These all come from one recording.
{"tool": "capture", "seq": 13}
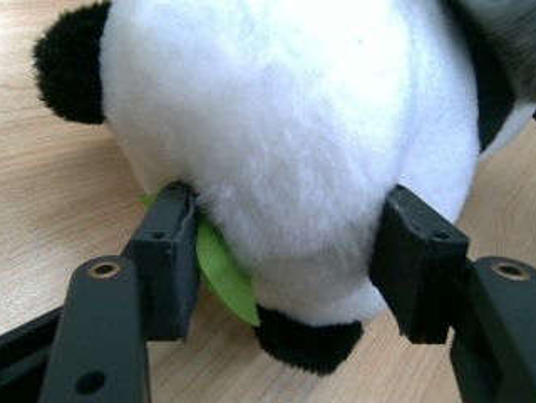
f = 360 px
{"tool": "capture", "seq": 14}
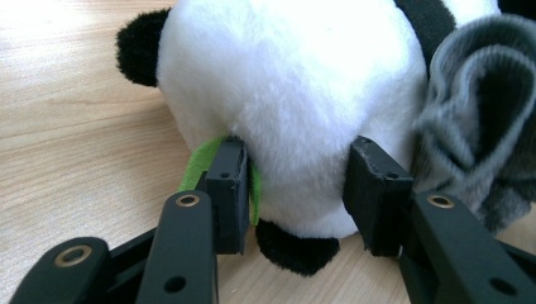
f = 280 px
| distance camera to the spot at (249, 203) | 0.098 m. |
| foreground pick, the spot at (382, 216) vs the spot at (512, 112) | The spot at (382, 216). |
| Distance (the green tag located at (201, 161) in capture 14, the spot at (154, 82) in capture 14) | 0.052 m. |
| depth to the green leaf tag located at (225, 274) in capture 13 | 0.091 m. |
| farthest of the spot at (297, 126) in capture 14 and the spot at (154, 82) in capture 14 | The spot at (154, 82) in capture 14. |
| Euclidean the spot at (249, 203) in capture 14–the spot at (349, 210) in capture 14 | 0.035 m. |
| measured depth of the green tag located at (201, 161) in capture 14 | 0.102 m. |
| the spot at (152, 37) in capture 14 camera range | 0.110 m. |
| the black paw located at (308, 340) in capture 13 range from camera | 0.122 m. |
